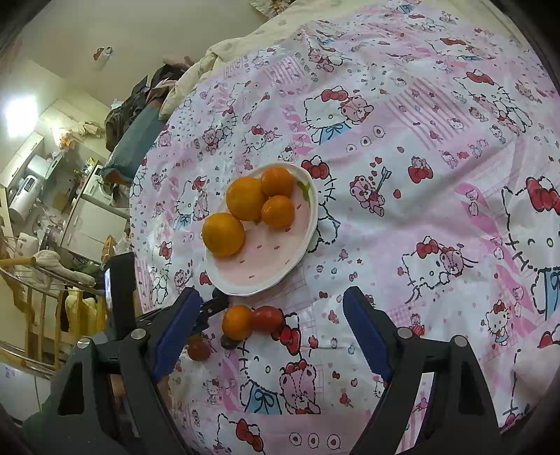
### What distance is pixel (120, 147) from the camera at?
approximately 0.515 meters

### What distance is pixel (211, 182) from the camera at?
approximately 0.405 meters

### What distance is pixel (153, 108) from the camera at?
approximately 0.709 meters

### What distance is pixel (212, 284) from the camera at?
approximately 0.316 meters

